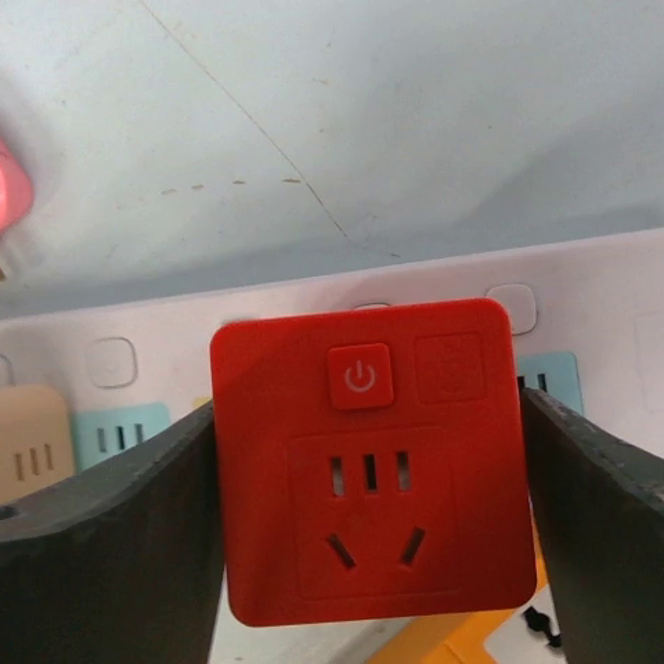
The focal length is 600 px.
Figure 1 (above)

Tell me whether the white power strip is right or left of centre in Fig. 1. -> Right.
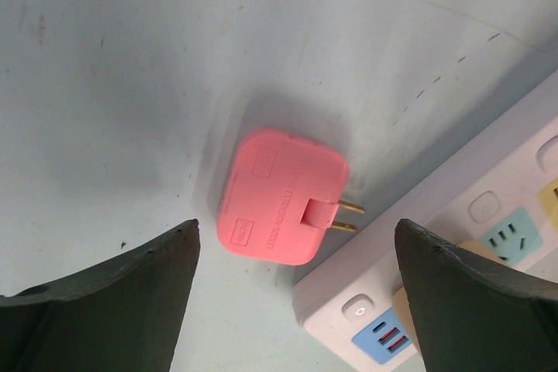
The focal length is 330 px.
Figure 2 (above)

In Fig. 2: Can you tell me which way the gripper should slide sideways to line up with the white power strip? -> Right.
